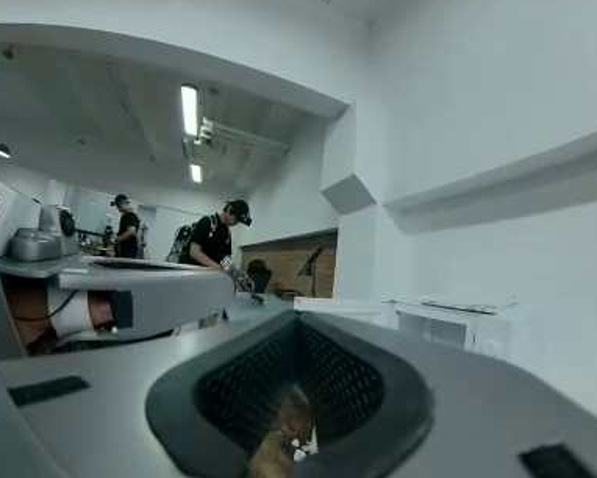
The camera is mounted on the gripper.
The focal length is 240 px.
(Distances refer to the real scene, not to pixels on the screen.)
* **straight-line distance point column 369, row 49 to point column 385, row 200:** 4.6 feet.
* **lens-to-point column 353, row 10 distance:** 4.7 feet.
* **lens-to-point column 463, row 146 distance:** 2.6 feet.
